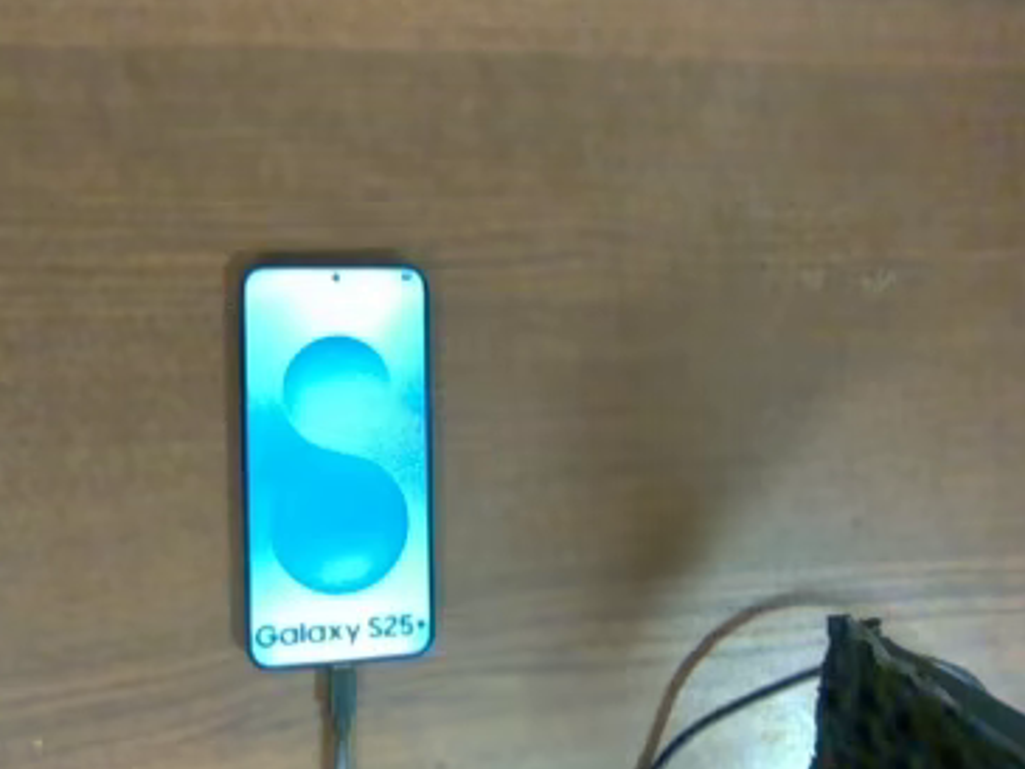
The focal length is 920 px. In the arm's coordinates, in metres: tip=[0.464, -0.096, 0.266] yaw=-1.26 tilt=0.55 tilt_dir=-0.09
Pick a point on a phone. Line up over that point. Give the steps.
Phone: pixel (335, 402)
Where the gripper would land: (237, 467)
Offset right in the image ≈ 0.038 m
Offset up in the image ≈ 0.026 m
Image right, in the arm's axes = (cos(yaw), sin(yaw)) = (cos(-1.26), sin(-1.26)) = (0.306, -0.952)
Image up, in the arm's axes = (-sin(yaw), cos(yaw)) = (0.952, 0.306)
Move = offset right × image right + offset up × image up = 0.038 × (0.306, -0.952) + 0.026 × (0.952, 0.306) = (0.036, -0.028) m
Goal = tip + move = (0.464, -0.096) + (0.036, -0.028) = (0.500, -0.124) m
Length of the move = √(0.036² + (-0.028)²) = 0.046 m
Lined up already (within 0.02 m)? 0.046 ≥ 0.02, so no
